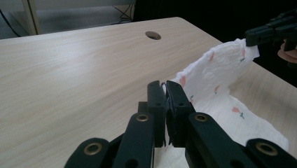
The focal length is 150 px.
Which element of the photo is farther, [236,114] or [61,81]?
[236,114]

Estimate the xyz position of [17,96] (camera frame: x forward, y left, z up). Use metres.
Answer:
(0.210, 0.183, -0.019)

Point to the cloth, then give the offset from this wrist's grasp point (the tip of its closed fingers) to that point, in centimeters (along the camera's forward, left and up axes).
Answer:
[216, 80], offset (14.3, -10.6, 1.1)

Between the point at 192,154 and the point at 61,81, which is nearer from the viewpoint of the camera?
the point at 192,154

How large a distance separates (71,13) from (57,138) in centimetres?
186.1

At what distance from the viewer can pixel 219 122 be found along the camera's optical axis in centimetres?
27.2

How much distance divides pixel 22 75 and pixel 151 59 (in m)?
0.243

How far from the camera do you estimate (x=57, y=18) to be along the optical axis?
5.017 ft

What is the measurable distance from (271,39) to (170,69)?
189 millimetres

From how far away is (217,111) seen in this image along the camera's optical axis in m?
0.288

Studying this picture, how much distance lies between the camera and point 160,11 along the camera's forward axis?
4.022 feet

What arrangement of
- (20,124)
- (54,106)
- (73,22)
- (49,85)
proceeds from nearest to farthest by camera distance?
(20,124)
(54,106)
(49,85)
(73,22)

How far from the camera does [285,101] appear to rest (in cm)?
38.4

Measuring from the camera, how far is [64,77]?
0.839 ft

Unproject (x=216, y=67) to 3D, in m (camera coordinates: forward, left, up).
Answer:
(0.231, -0.104, 0.025)

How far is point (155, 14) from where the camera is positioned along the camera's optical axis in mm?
1280

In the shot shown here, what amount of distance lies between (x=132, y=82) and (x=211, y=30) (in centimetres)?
89.8

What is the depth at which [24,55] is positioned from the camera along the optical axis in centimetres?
26.5
